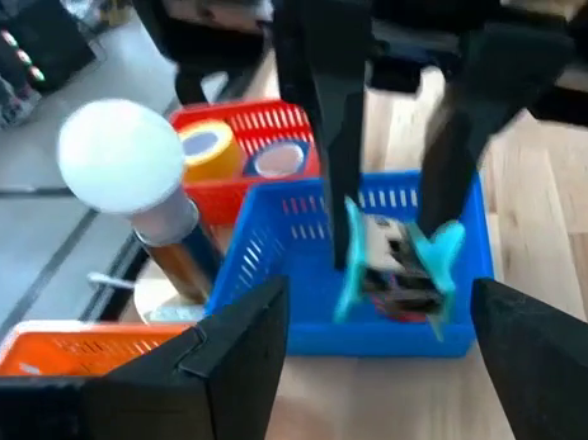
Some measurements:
What direction, left or right, puts the gripper in line with the yellow tape roll?
1. left
2. right
1. left
Relative to the gripper, is the red basket at <269, 121> on the left?
1. Yes
2. No
1. Yes
Is the fingertip distance to the blue basket at <281, 245> shorter than 10 cm?
1. Yes
2. No
2. No
In the picture from the camera on the wrist, what's the up/down difference between the red basket at <269, 121> and the gripper's direction line?
1. 2 cm down
2. 2 cm up
2. 2 cm up
What is the depth gap between the gripper fingertips and the yellow tape roll, along the approach direction only?
1. 25 cm
2. 40 cm
1. 25 cm
camera to the red basket at <269, 121> distance pls
1. 18 cm
2. 38 cm
3. 84 cm
2. 38 cm
